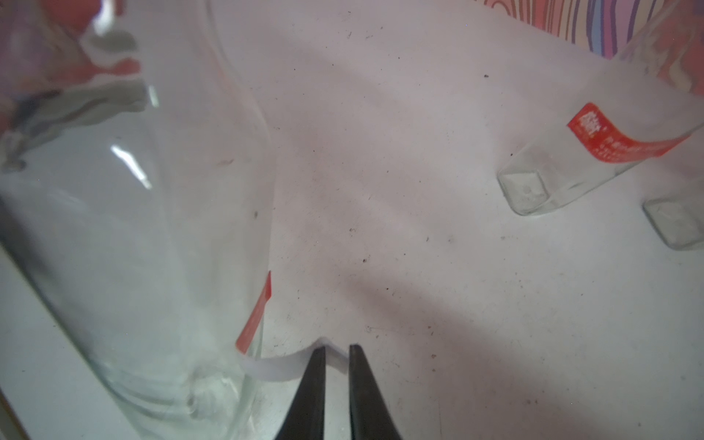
(1) Along the hand's up/down axis, how far is the red label @ <609, 145> from the gripper's pointing line? No need to be exact. Use a full sentence.
Solution: The up/down move of the end effector in its own frame that lines it up with the red label @ <609, 145> is 55 mm up.
(2) Would lining up on the red label @ <609, 145> mean heading right?
Solution: yes
(3) How far forward, along the gripper's axis, is the red label @ <609, 145> from the tips of the jaws? No need to be exact. Use a full sentence.
Solution: Ignoring sideways offset, the red label @ <609, 145> is ahead of the fingertips along the gripper's pointing direction by 111 mm.
